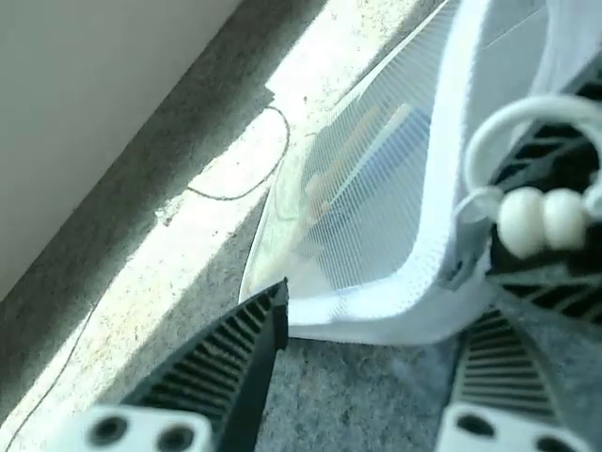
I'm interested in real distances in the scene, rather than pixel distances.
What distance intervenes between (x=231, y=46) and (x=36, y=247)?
0.28 meters

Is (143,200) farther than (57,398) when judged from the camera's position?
Yes

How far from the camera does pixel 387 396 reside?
0.22 meters

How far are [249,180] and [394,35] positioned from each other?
0.16 metres

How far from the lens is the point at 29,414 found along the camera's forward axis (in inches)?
13.34

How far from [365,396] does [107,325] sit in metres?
0.22

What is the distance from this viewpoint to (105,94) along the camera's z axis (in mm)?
413

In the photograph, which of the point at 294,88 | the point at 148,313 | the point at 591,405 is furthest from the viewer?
the point at 294,88

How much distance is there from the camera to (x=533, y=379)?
0.08 metres

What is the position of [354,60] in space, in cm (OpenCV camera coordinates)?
(4.3, -13.2, 34.3)

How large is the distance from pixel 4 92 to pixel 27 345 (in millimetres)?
218

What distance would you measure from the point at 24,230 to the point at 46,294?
2.70 inches

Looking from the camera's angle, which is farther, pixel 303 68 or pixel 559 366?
pixel 303 68

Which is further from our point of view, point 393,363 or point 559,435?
point 393,363

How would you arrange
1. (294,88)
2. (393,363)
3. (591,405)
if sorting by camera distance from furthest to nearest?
(294,88) → (393,363) → (591,405)

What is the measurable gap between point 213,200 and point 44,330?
0.19 m

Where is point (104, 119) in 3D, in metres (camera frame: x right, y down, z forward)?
(-0.194, -0.105, 0.423)

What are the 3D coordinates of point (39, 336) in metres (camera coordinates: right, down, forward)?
(-0.229, 0.098, 0.375)

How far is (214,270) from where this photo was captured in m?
0.31

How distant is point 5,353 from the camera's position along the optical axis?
387 mm

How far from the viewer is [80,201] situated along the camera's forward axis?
1.444 feet

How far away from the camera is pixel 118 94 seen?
1.381 ft

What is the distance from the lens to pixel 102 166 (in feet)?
1.44
